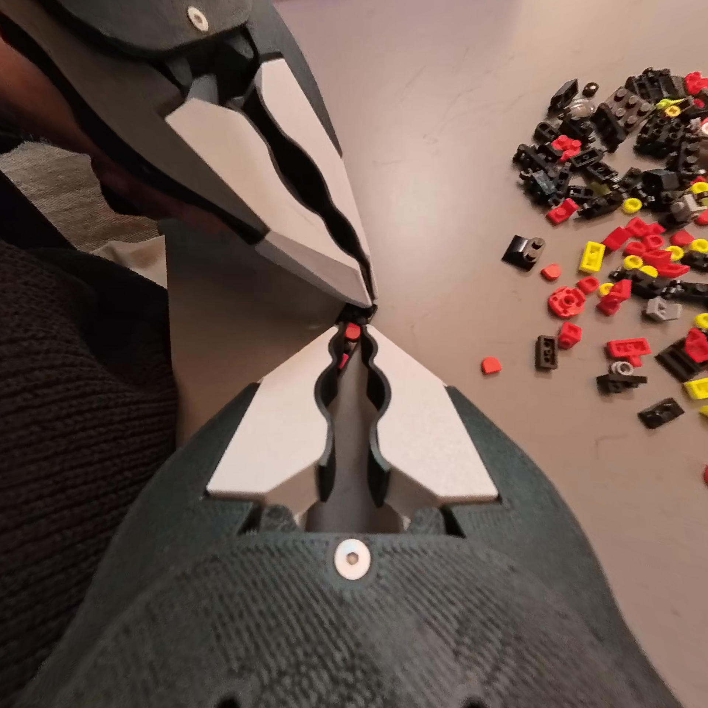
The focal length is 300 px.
How much distance separates the camera from the spot at pixel x=638, y=264? -> 15.4 centimeters.
Between the spot at pixel x=707, y=435 and the spot at pixel x=120, y=315, which is nearer the lens? -> The spot at pixel x=707, y=435.
the camera and the spot at pixel x=263, y=369 more than 39 centimeters apart? -> No.
Tell me the distance from the viewpoint to the spot at pixel x=471, y=300. -> 16.0 centimeters.
